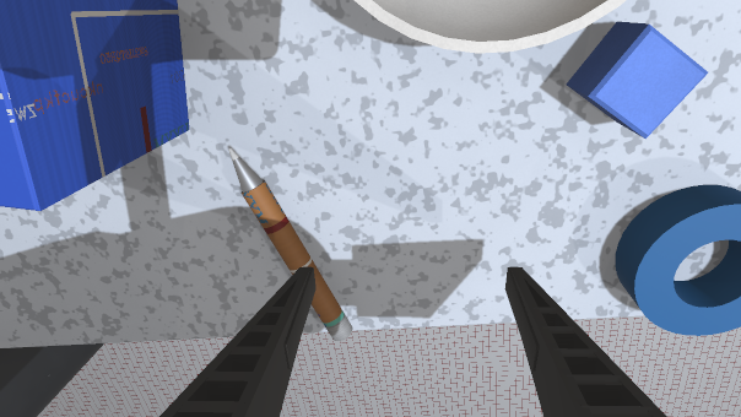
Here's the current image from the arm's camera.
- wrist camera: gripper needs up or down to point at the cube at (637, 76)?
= up
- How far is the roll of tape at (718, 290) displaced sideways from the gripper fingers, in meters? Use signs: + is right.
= 0.131
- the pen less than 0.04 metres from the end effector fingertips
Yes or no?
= no
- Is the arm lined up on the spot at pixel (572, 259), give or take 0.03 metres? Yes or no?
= no
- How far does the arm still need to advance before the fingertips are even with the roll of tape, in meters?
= 0.014
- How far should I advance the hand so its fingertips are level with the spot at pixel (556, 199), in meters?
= 0.027
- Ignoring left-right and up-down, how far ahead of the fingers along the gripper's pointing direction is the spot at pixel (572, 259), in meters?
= 0.026
